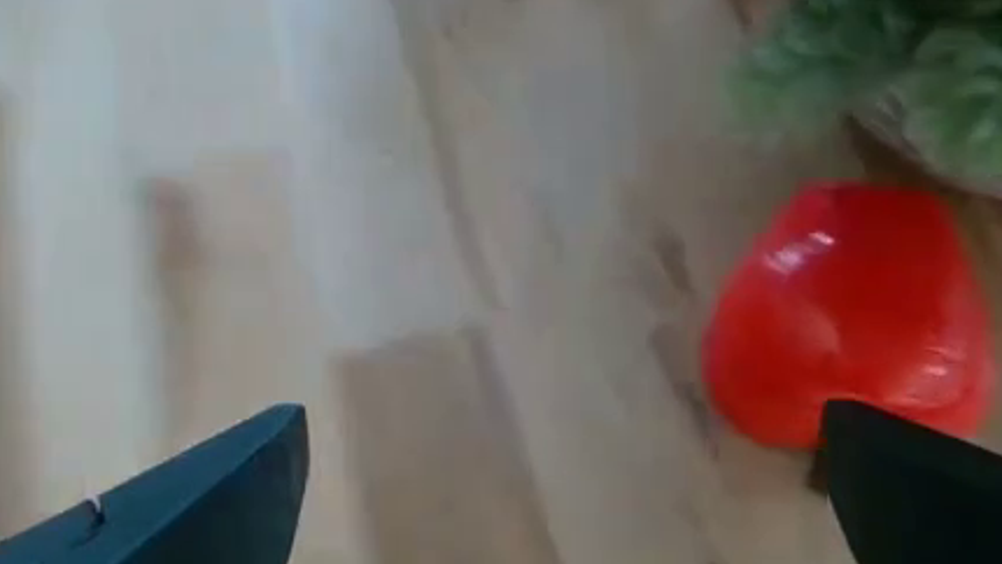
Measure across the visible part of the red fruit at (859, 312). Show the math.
Actual size ≈ 5.3 cm
Endpoints: (707, 326), (983, 302)
Apparent size = √((983 − 707)² + (326 − 302)²) = 277 px
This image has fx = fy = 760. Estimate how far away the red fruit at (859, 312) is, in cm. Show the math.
Distance = focal length × actual size / apparent size = 760 × 5.3 / 277 = 14.5 cm
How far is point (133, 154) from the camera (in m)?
0.208
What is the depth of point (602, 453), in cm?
16.3
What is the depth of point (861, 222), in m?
0.149
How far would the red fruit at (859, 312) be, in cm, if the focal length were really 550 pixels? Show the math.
Distance = focal length × actual size / apparent size = 550 × 5.3 / 277 = 10.5 cm
